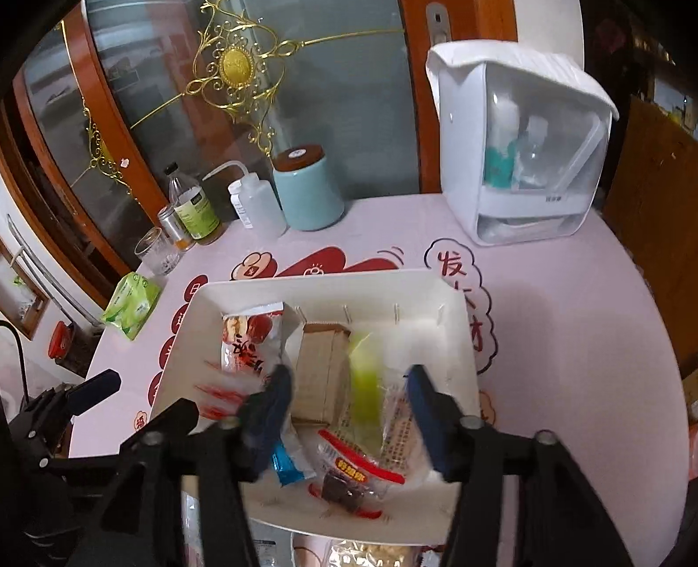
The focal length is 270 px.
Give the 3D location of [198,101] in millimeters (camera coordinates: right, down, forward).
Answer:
(-289, -359, 373)

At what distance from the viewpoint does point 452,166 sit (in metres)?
0.344

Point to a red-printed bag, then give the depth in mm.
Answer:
[251, 341], 286 mm

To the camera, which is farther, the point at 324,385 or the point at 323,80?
the point at 323,80

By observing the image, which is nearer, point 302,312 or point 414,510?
point 414,510

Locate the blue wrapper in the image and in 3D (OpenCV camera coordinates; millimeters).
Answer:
(287, 468), at (-59, 174, 206)

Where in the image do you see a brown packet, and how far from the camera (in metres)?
(324,371), 0.281 metres

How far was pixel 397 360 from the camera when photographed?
290 millimetres

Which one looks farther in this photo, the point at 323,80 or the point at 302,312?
the point at 323,80

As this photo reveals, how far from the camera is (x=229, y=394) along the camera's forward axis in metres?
0.264

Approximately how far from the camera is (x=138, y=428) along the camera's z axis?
273mm

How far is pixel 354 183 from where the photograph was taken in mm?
533

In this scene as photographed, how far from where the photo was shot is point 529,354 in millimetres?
259

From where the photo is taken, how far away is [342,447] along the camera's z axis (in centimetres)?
19.1

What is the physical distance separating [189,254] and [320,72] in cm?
45.3

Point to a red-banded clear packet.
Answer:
[353, 468]

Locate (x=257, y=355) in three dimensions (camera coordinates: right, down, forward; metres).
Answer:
(-0.104, 0.080, 0.284)

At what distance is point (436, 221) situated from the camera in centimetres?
43.3

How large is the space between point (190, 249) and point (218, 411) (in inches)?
16.38

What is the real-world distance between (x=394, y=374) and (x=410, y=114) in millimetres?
434

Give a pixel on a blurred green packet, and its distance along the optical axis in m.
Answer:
[366, 385], 0.278 m

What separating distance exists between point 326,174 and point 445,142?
0.194m
